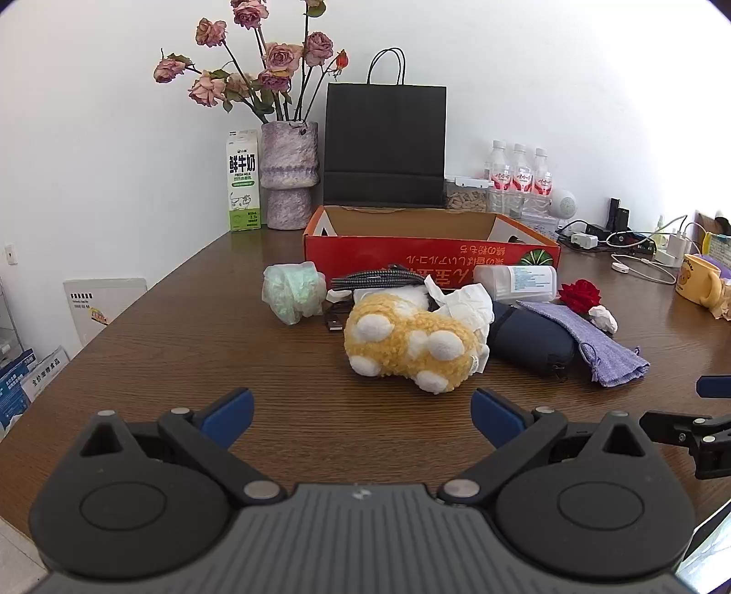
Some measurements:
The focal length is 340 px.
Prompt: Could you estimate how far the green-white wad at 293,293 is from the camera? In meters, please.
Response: It's roughly 0.311 meters from the lens.

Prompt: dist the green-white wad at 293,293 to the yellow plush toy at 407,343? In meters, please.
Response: ~0.126 meters

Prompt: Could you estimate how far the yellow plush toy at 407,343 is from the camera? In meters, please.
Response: 0.238 meters from the camera.

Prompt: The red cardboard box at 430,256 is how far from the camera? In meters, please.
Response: The red cardboard box at 430,256 sits about 0.392 meters away.

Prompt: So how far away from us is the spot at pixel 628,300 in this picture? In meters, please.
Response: Roughly 0.421 meters.

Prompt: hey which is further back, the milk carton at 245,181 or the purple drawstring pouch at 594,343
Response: The milk carton, it's more distant.

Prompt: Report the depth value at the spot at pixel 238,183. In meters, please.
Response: About 0.696 meters.

